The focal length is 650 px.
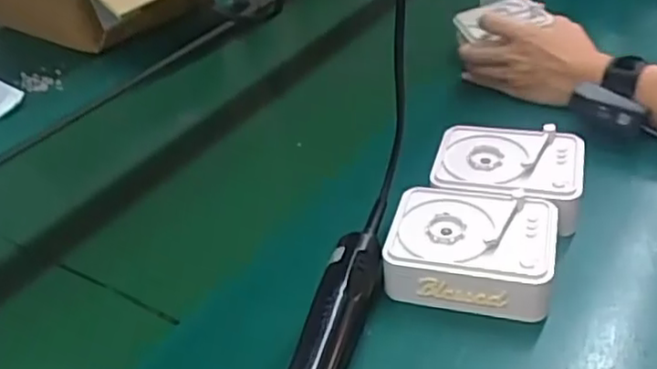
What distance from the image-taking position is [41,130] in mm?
878

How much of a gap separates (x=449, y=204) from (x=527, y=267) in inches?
3.58

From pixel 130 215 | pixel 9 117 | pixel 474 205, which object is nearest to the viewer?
pixel 474 205

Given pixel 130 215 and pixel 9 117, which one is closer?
pixel 130 215

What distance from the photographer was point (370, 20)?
37.85 inches

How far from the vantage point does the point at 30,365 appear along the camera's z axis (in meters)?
0.55

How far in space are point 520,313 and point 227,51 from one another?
0.75 m

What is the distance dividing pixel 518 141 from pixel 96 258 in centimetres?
41.0

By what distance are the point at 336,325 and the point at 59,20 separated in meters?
0.78

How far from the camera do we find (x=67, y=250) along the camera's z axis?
0.63 m

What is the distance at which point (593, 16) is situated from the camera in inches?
40.35

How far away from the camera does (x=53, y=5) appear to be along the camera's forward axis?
0.98 metres

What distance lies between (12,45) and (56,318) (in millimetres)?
694

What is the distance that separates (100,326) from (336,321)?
0.23m

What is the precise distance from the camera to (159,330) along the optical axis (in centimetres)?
53.9

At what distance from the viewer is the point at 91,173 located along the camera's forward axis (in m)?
0.90

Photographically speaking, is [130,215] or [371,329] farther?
[130,215]

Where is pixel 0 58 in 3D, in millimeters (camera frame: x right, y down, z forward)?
(-528, -202, 1051)

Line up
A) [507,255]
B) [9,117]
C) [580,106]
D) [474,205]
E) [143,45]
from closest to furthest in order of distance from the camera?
[507,255] < [474,205] < [580,106] < [9,117] < [143,45]

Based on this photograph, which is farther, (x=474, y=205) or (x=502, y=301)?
(x=474, y=205)

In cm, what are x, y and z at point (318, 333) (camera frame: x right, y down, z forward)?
(-0.7, 10.3, 45.0)

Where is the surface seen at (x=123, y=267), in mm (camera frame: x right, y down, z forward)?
(-191, 77, 609)

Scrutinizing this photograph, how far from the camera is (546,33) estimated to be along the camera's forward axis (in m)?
0.71
